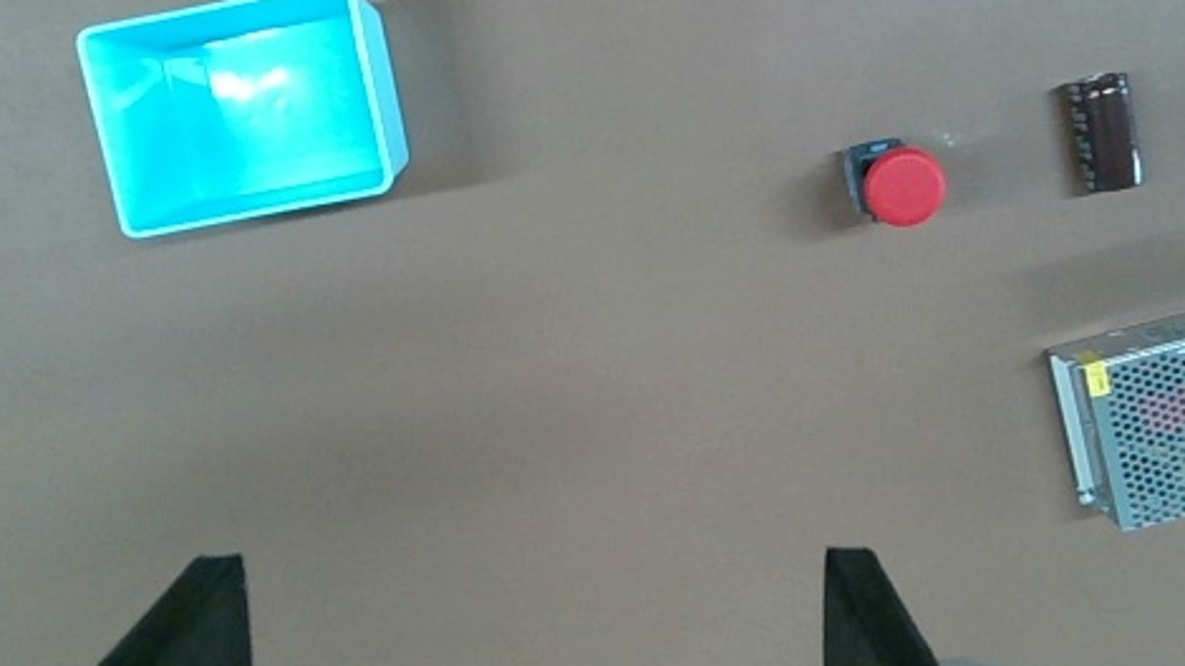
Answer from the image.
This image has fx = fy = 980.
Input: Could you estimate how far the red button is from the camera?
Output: The red button sits about 47.6 cm away.
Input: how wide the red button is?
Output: Approximately 4.0 cm.
